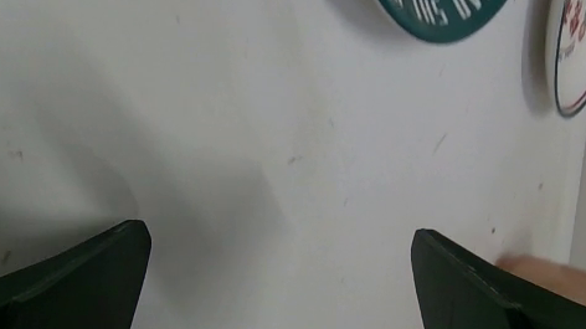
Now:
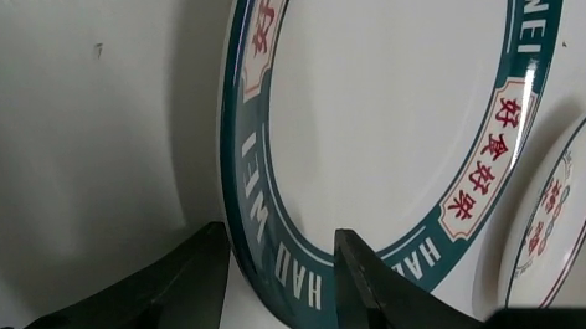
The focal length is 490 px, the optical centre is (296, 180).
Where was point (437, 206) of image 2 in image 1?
out of view
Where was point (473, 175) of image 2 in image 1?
out of view
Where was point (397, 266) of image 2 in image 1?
out of view
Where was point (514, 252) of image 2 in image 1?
[558, 15]
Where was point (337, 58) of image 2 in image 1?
out of view
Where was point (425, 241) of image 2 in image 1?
out of view
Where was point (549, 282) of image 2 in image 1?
out of view
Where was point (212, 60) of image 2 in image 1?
out of view
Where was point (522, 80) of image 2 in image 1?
out of view
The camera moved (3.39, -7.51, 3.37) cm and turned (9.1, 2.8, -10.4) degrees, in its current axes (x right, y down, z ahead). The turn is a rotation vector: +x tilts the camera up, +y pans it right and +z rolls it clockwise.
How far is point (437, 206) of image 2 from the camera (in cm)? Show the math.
Match in image 1: out of view, so can't triangulate
Estimated depth ≈ 23.5 cm
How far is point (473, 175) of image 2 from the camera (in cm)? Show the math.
Match in image 1: out of view, so can't triangulate
Estimated depth ≈ 24.3 cm
